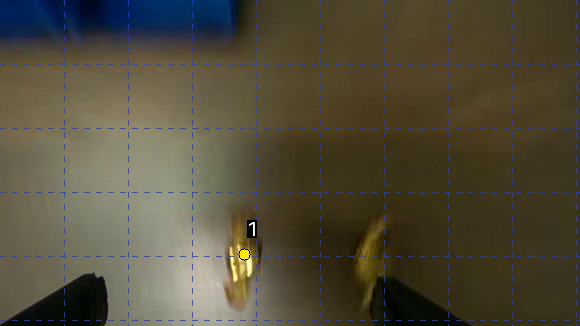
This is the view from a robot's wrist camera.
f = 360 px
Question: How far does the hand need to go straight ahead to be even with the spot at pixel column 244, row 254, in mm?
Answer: 104 millimetres

